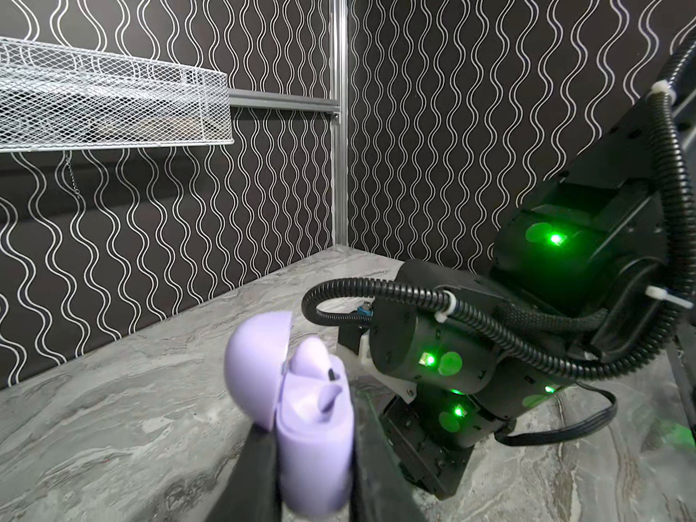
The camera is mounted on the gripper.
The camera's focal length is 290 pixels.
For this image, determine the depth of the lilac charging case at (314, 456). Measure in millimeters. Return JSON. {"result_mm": 63}
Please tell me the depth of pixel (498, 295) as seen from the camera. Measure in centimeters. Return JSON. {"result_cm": 18.4}
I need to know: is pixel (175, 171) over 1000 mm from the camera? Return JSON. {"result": false}
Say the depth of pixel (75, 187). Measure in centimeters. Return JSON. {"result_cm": 42.7}
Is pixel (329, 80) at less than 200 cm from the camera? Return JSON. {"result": true}
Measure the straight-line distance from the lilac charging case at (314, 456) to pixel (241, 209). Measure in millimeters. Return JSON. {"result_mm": 691}
